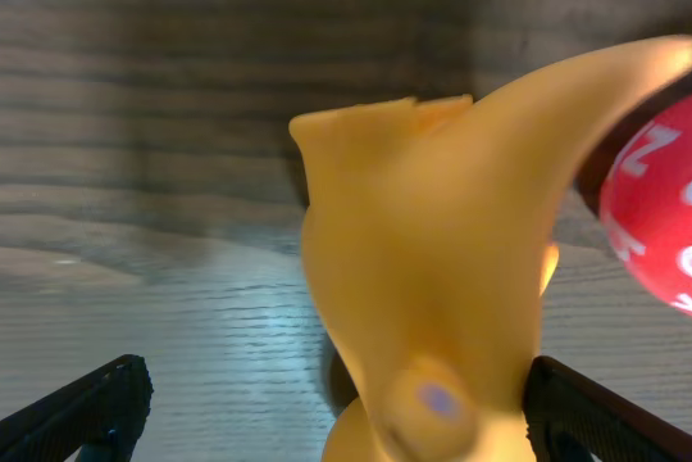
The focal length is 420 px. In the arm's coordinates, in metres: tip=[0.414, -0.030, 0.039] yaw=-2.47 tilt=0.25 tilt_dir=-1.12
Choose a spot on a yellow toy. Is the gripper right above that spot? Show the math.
Yellow toy: at (431, 329)
Going straight down, the gripper lands at: (319, 299)
Offset right in the image: about 0.022 m
Offset up in the image: about 0.016 m (as if seen from straight overhead; perspective puts the point's pixel below the landing spot)
Image right, in the arm's axes = (cos(yaw), sin(yaw)) = (cos(-2.47), sin(-2.47)) = (-0.783, -0.622)
Image up, in the arm's axes = (-sin(yaw), cos(yaw)) = (0.622, -0.783)
Move = offset right * image right + offset up * image up = 0.022 * (-0.783, -0.622) + 0.016 * (0.622, -0.783) = (-0.007, -0.026) m
Goal = tip + move = (0.414, -0.030) + (-0.007, -0.026) = (0.407, -0.056) m
Distance to move = sqrt((-0.007)^2 + (-0.026)^2) = 0.027 m
Lined up (within 0.02 m)? 0.027 >= 0.02, so no
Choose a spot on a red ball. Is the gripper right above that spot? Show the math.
Red ball: at (669, 186)
Going straight down, the gripper lands at: (319, 299)
Offset right in the image: about 0.081 m
Offset up in the image: about 0.044 m
Image right, in the arm's axes = (cos(yaw), sin(yaw)) = (cos(-2.47), sin(-2.47)) = (-0.783, -0.622)
Image up, in the arm's axes = (-sin(yaw), cos(yaw)) = (0.622, -0.783)
Move = offset right * image right + offset up * image up = 0.081 * (-0.783, -0.622) + 0.044 * (0.622, -0.783) = (-0.036, -0.085) m
Goal = tip + move = (0.414, -0.030) + (-0.036, -0.085) = (0.378, -0.115) m
Distance to move = sqrt((-0.036)^2 + (-0.085)^2) = 0.092 m
Lined up (within 0.02 m)? 0.092 >= 0.02, so no
